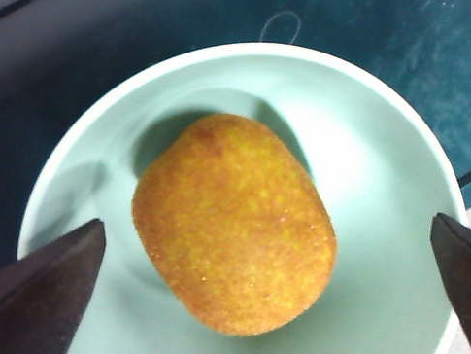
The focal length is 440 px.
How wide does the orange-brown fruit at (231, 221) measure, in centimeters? ~5.7 cm
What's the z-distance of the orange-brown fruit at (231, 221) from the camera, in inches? ~5.2 in
